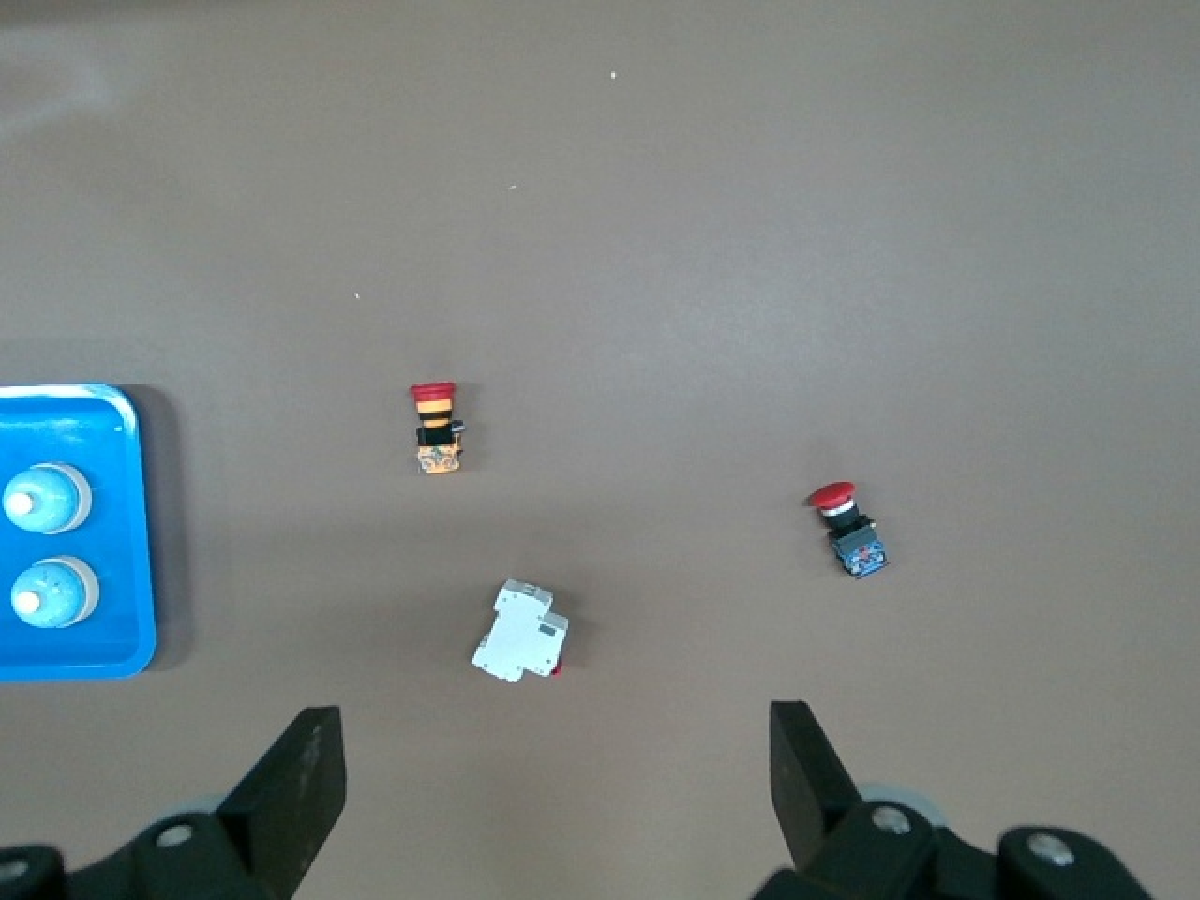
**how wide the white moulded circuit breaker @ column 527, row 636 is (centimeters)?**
6.0 cm.

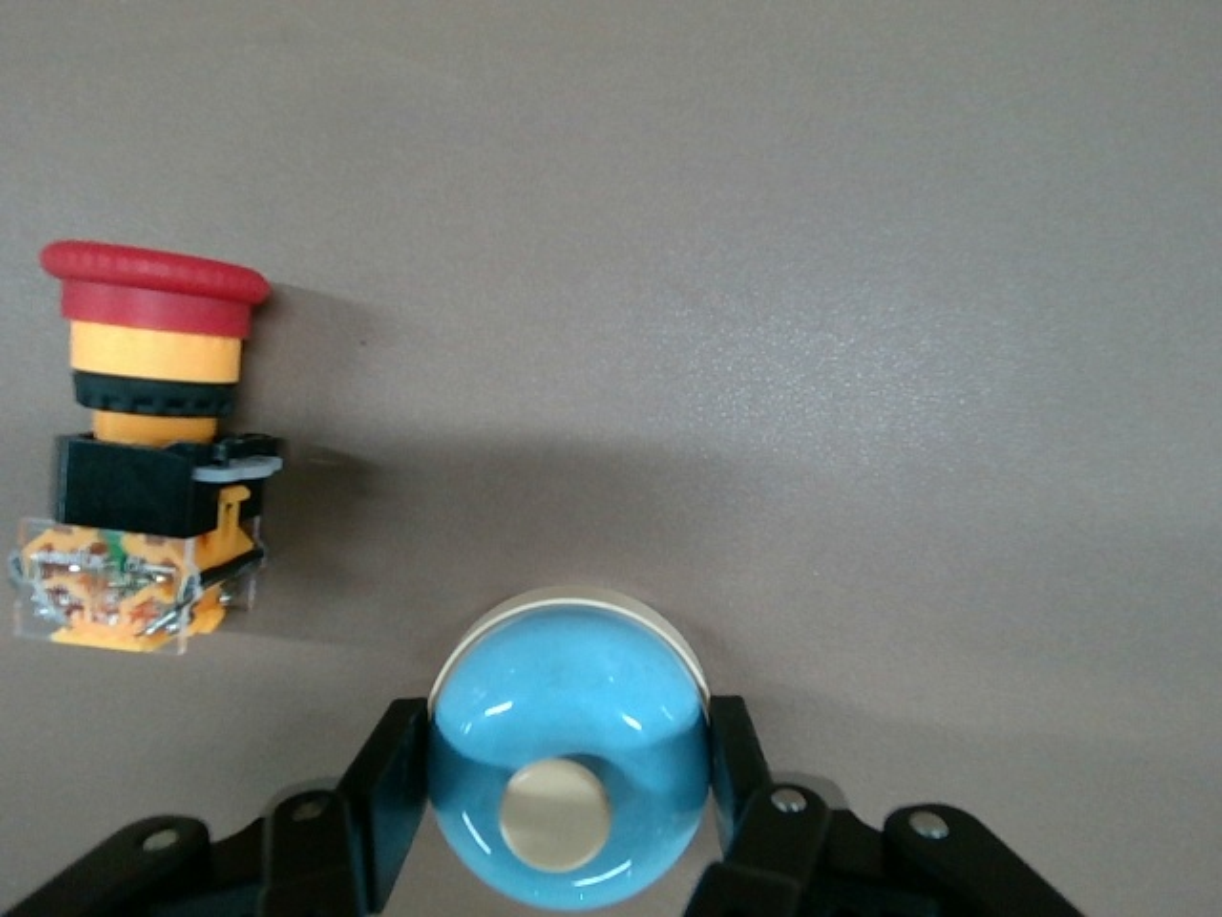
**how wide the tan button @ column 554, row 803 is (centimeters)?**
1.9 cm.

